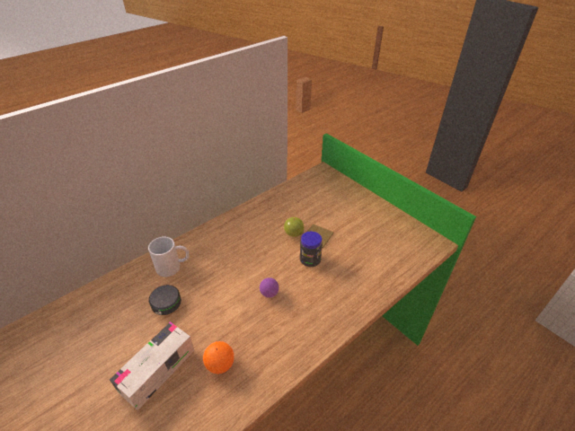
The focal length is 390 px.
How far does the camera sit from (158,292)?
3.615 feet

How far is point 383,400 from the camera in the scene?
153.2 cm

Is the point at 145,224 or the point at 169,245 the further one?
the point at 145,224

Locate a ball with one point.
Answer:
(269,287)

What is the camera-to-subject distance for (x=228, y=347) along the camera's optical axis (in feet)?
3.118

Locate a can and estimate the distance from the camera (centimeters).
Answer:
(164, 300), 108.2 centimeters

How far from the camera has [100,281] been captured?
117.4 centimetres

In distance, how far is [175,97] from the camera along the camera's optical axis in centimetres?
132.5

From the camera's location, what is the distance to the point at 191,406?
90.5 cm

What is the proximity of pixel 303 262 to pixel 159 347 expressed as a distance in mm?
480

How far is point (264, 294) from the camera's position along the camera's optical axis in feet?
3.620

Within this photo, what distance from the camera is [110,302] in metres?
1.119

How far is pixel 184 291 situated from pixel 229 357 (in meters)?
0.292

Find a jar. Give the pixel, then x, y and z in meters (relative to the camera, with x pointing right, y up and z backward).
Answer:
[311,249], at (0.071, -0.100, -1.159)

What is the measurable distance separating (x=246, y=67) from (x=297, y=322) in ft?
3.105

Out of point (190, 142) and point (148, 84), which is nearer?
point (148, 84)

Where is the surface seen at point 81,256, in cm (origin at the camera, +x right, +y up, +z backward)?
(-74.4, -14.8, -140.5)

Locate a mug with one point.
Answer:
(167, 259)

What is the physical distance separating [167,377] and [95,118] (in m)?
0.787

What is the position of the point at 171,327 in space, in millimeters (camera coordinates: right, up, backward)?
(-293, -282, -980)
